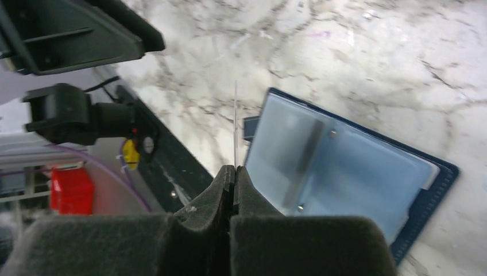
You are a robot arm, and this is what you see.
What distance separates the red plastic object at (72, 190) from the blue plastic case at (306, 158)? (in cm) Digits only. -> 70.0
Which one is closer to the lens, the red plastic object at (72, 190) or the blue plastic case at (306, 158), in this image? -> blue plastic case
